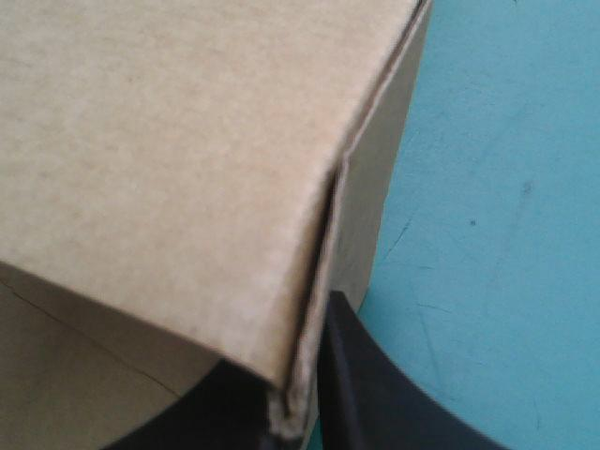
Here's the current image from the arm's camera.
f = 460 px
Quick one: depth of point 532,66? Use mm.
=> 300 millimetres.
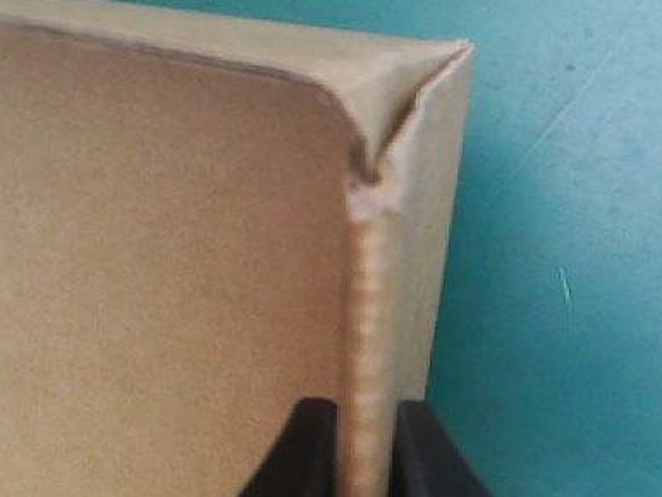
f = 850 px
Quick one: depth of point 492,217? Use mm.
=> 219 millimetres.
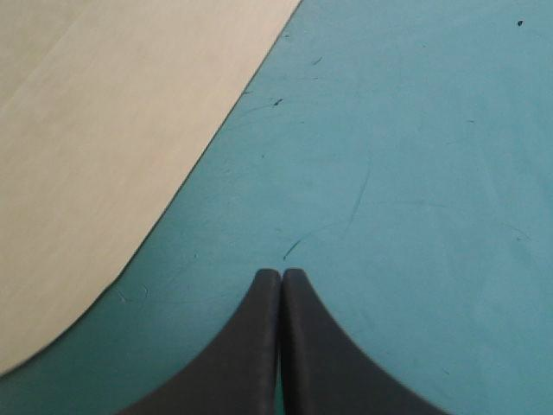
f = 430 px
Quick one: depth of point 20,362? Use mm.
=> 172 millimetres.
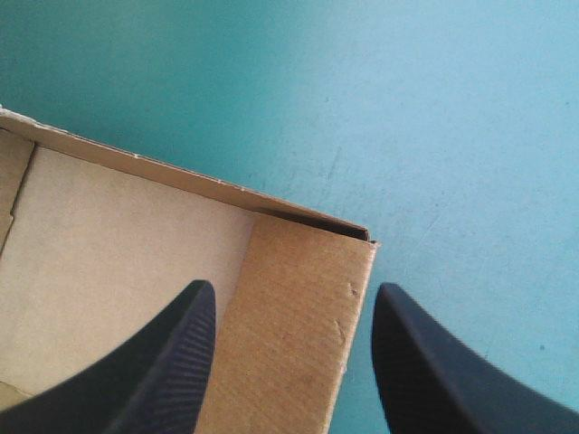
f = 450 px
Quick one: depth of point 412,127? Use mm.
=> 332 millimetres.
